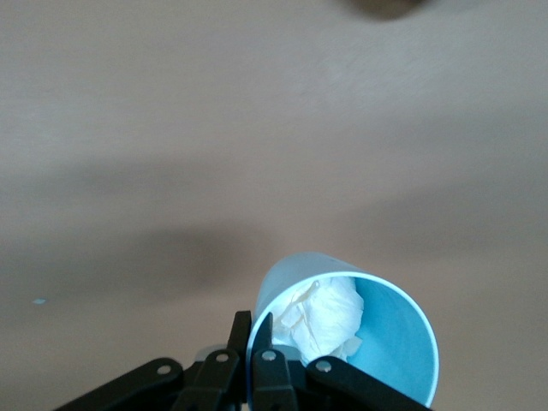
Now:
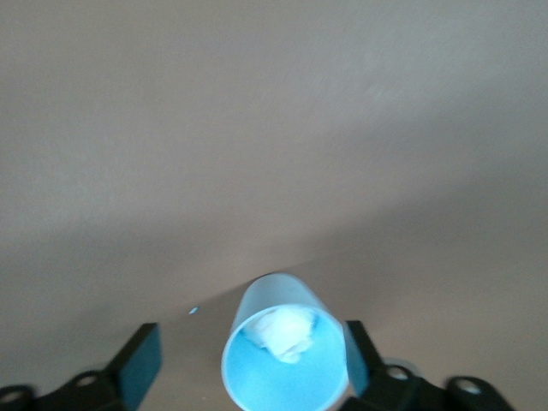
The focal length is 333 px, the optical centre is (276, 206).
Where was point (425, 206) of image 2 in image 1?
[240, 250]
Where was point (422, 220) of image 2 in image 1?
[237, 260]
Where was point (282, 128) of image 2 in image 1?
[126, 170]
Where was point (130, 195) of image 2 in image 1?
out of view
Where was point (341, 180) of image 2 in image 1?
[172, 219]
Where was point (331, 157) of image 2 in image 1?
[166, 199]
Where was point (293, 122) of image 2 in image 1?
[136, 167]
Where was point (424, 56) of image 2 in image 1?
[254, 134]
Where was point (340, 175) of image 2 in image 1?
[172, 214]
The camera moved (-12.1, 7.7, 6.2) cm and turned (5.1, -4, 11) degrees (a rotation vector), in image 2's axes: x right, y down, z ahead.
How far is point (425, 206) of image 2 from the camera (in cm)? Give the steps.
Same point in image 1: (240, 250)
Lens distortion: small
Without the rotation = (240, 250) rotated by (-5.1, 4, -11) degrees = (275, 284)
Parallax in x = 275 - 425 = -150 px
Pixels from centre = 275 - 276 = -1 px
Depth = (focal length * move right - pixels from centre * move ahead) / parallax = (333 * (-12.1) - (-1) * 6.2) / (-150) = (-4029.3 - (-6.2)) / (-150) = -4023.1 / (-150) = 26.8 cm
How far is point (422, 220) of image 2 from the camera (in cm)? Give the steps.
Same point in image 1: (237, 260)
Lens distortion: small
Without the rotation = (237, 260) rotated by (-5.1, 4, -11) degrees = (274, 295)
Parallax in x = 274 - 422 = -148 px
Pixels from centre = 274 - 276 = -2 px
Depth = (focal length * move right - pixels from centre * move ahead) / parallax = (333 * (-12.1) - (-2) * 6.2) / (-148) = (-4029.3 - (-12.4)) / (-148) = -4016.9 / (-148) = 27.1 cm
